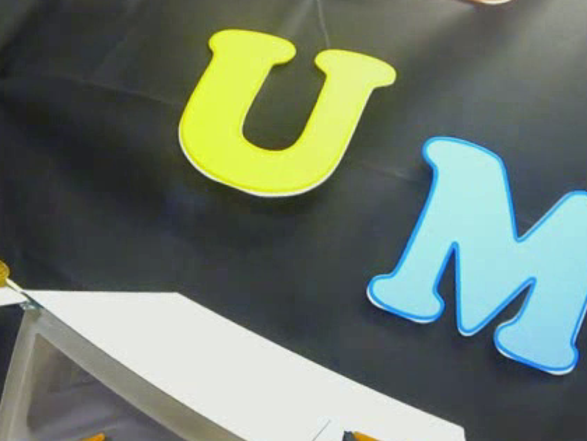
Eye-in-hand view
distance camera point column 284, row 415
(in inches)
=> roughly 11.9 inches
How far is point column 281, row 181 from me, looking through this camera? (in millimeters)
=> roughly 684 millimeters
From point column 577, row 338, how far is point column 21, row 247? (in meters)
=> roughly 0.986 meters
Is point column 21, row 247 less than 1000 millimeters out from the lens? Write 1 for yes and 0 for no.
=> 1
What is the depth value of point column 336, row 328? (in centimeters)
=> roughly 63.2 centimeters
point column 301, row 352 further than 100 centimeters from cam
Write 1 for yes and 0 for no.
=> 0
